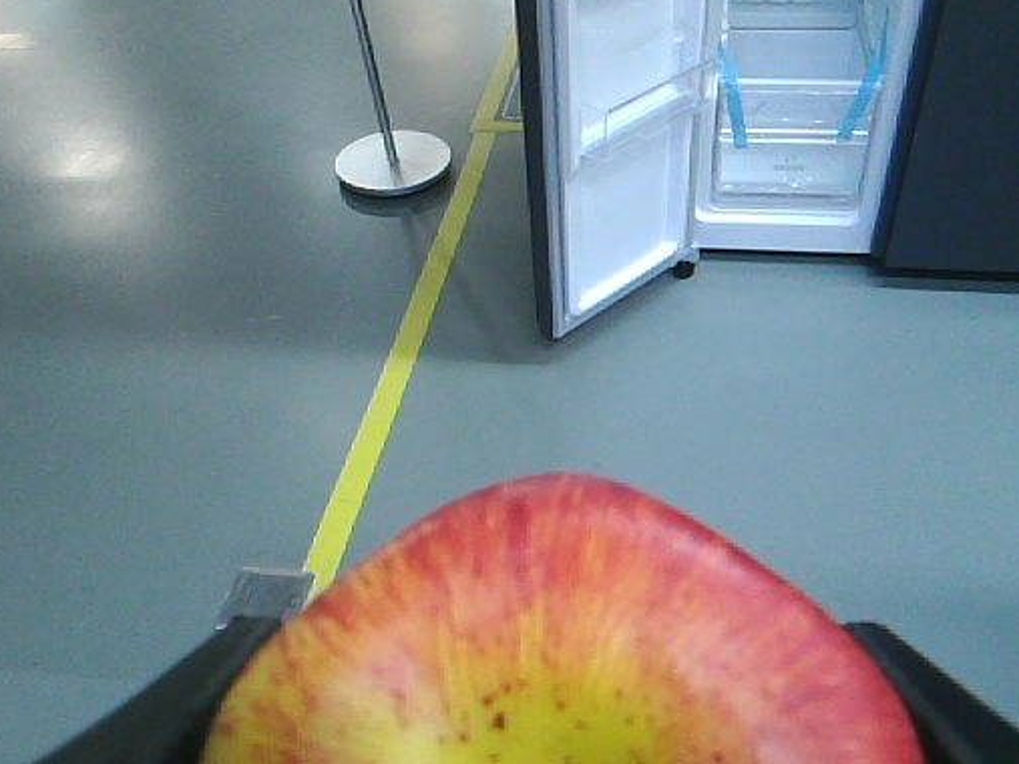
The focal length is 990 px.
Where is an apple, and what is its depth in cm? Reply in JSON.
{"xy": [561, 730], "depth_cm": 8.8}
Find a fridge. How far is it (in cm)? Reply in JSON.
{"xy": [700, 121], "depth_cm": 176.6}
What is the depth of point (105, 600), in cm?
149.2
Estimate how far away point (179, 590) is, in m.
1.500
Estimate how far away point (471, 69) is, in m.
2.780
